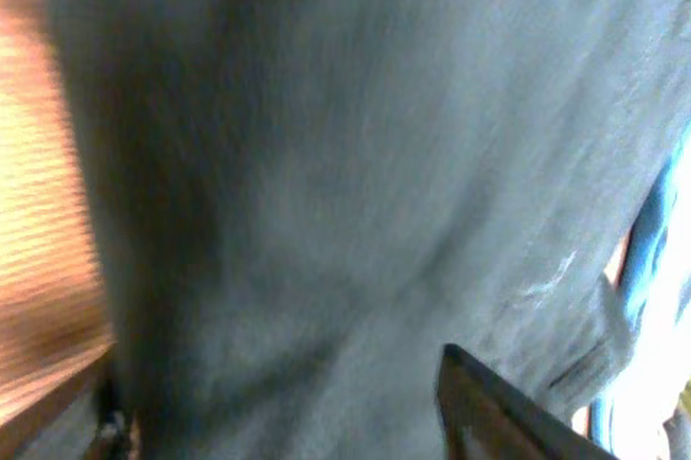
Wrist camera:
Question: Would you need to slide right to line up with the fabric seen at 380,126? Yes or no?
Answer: yes

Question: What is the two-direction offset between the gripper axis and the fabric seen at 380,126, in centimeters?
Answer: Move the gripper 2.6 cm right and 3.2 cm up.

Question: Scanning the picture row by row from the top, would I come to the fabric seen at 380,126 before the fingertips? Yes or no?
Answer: Yes.

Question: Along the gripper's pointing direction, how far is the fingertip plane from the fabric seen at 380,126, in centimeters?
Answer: 6.2 cm more.

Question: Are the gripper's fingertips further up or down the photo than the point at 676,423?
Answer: The gripper's fingertips are further up in the photo.

